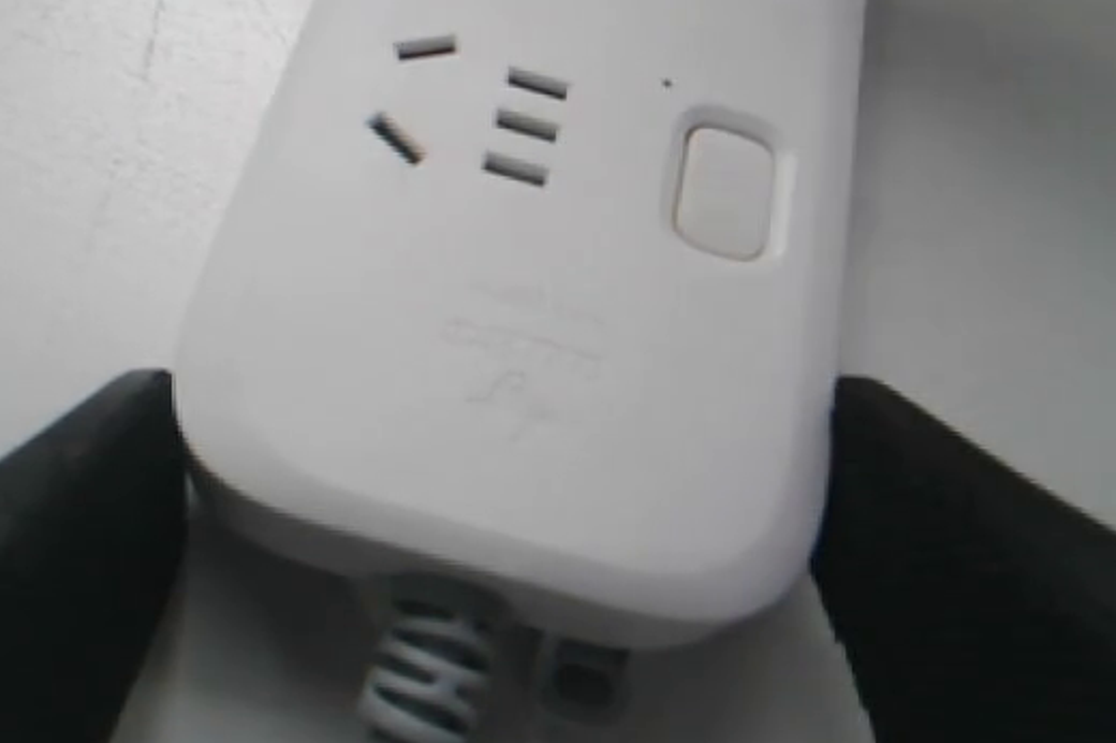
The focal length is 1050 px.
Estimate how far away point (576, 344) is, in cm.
10.2
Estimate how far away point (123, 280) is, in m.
0.134
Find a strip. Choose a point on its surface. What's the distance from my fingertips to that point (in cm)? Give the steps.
Where the fingertips would meet: at (509, 500), depth ~ 12.0 cm
Strip: at (541, 269), depth ~ 10.5 cm
Ahead = object depth - fingertip depth = 10.5 - 12.0 = -1.5 cm
Right of the fingertips ~ 0.3 cm
Down from the fingertips ~ -2.7 cm
Straight-line distance = sqrt(ahead**2 + right**2 + down**2) = sqrt((-1.5)**2 + 0.3**2 + (-2.7)**2) = 3.1 cm
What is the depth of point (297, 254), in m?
0.103
